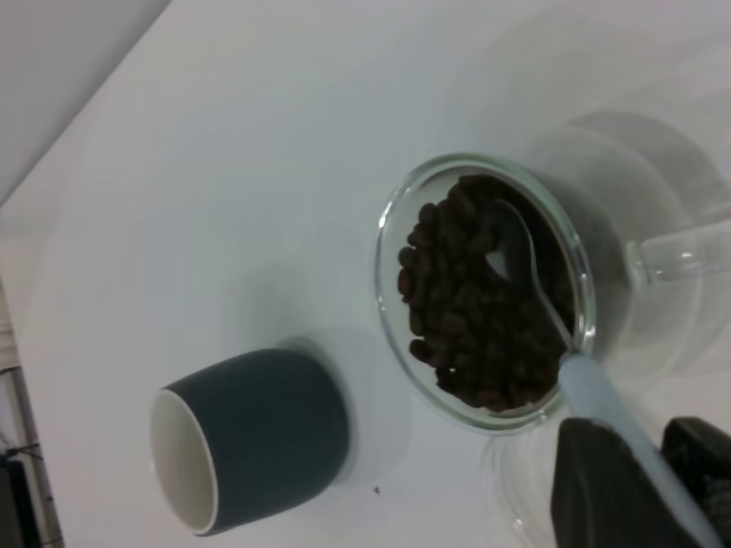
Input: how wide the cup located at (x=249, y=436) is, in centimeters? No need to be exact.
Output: Something like 11 centimeters.
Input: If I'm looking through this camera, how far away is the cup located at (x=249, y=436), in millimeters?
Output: Close to 351 millimeters.
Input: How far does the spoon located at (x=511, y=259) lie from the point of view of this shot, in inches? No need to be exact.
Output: Close to 8 inches.
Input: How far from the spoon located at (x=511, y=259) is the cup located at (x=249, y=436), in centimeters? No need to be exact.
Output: Around 19 centimeters.
